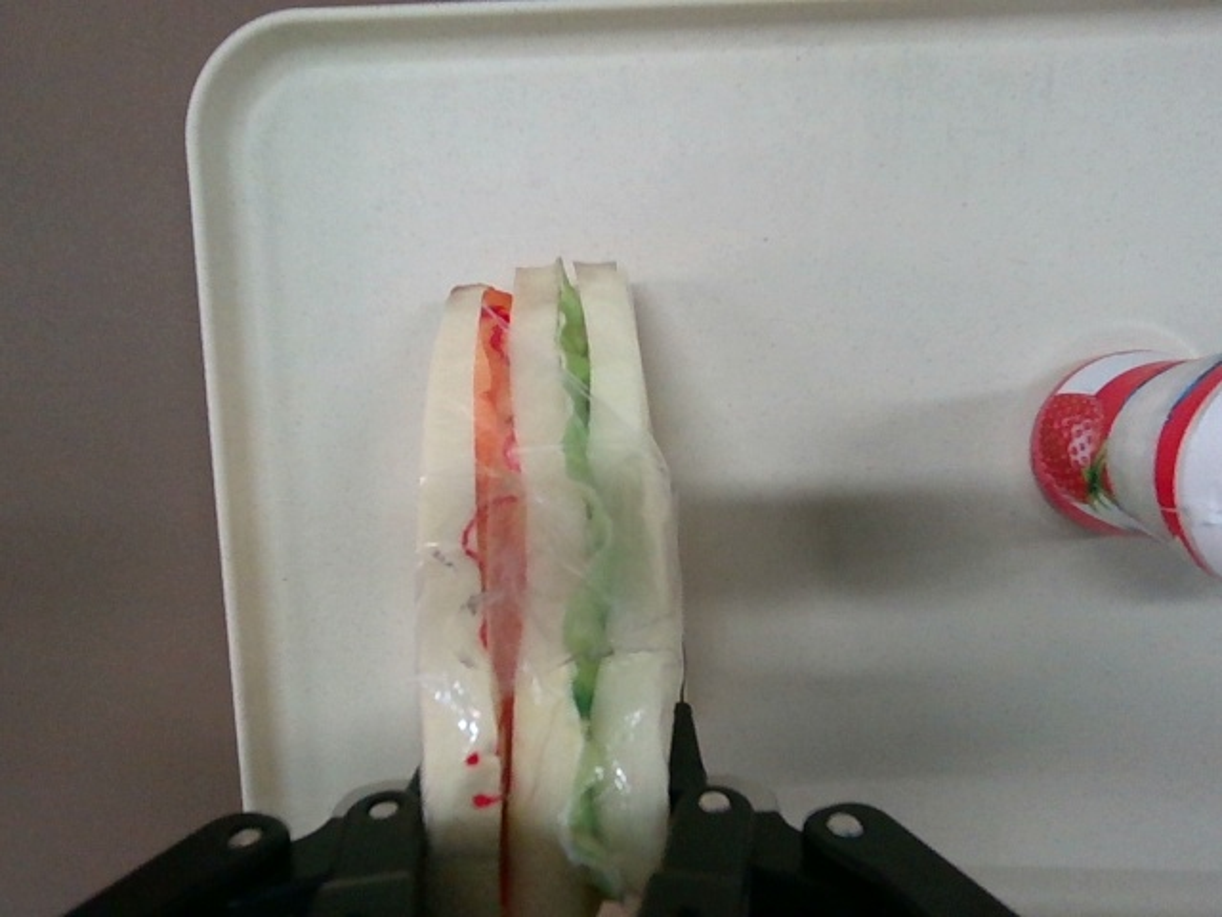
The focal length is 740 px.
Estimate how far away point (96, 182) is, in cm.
21.4
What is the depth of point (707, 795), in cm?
11.8
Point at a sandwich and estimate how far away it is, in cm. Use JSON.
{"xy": [548, 621], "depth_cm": 11.6}
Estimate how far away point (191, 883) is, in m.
0.097
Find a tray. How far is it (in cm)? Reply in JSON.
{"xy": [875, 214], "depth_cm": 20.1}
